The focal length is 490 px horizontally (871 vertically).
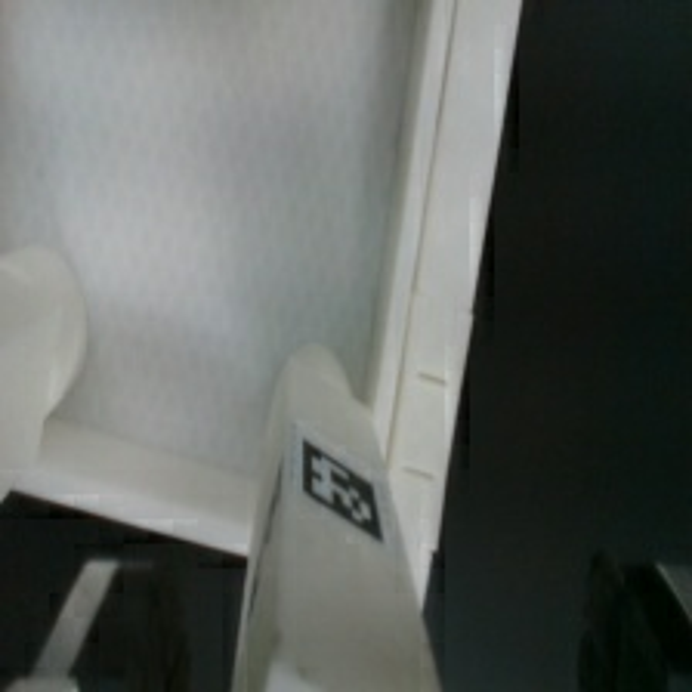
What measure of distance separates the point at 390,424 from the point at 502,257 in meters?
0.064

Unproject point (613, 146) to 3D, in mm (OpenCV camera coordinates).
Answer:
(106, -44, 197)

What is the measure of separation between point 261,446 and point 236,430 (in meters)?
0.010

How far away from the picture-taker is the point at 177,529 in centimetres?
16.9

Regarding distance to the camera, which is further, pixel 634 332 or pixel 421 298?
pixel 634 332

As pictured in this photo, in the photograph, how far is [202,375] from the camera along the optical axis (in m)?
0.189

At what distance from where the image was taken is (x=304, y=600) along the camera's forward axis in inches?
3.35

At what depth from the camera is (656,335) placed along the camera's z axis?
0.211 metres

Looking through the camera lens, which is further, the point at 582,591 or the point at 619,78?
the point at 582,591

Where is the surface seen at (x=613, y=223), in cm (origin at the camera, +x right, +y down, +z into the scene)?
(10.8, -2.7, 20.2)

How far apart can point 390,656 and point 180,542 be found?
5.48 inches

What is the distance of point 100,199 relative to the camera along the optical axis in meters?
0.177

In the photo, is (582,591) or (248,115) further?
(582,591)

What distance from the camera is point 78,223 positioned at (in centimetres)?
17.7

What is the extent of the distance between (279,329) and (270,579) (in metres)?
0.103

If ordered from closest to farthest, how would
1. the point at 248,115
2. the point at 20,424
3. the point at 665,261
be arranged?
the point at 20,424 → the point at 248,115 → the point at 665,261

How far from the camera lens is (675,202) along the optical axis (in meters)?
0.203

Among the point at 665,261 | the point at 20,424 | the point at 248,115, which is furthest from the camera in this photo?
the point at 665,261

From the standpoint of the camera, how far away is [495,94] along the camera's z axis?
0.160 metres

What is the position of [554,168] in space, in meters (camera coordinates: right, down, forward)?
(0.081, -0.039, 0.196)

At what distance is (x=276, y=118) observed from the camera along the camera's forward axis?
17.9 centimetres

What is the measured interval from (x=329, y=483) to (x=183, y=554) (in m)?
0.108

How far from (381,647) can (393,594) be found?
14 mm
